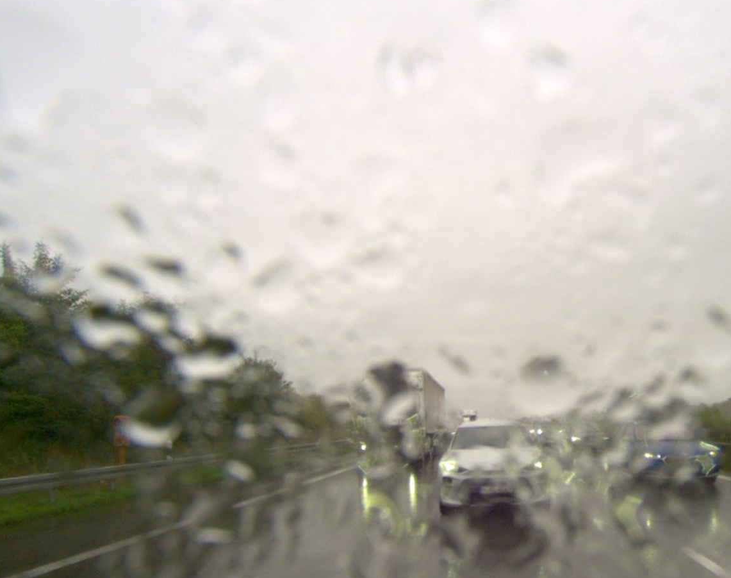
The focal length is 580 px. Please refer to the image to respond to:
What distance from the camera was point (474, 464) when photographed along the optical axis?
907 cm

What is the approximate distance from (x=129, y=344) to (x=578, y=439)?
1884 centimetres

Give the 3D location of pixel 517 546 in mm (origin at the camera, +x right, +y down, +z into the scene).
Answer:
(1984, 3318, 6941)

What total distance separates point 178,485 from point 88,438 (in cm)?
527

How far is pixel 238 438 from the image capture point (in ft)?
102

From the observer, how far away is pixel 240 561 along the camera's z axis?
24.0ft

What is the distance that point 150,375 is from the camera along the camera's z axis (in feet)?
79.1

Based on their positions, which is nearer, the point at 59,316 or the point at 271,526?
the point at 271,526

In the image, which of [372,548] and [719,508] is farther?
[719,508]

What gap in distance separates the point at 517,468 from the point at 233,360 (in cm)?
3141

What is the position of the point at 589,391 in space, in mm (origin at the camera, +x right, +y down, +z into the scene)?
(10143, 4384, 24663)

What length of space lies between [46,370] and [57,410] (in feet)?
4.46

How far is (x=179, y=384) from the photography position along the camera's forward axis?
2662 cm

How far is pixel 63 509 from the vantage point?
13.3 meters

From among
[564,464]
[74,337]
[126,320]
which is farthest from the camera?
[126,320]

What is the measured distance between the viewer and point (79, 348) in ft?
71.2

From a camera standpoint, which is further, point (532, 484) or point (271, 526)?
point (271, 526)

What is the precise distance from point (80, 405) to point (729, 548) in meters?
19.2

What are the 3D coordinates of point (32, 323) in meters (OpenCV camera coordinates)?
(-9.52, 1.30, 19.88)

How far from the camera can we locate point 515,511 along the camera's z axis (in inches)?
329

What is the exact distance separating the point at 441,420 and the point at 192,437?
12446 millimetres

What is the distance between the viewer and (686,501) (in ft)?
35.3

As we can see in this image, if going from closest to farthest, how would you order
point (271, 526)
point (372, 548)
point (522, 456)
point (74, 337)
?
1. point (372, 548)
2. point (522, 456)
3. point (271, 526)
4. point (74, 337)
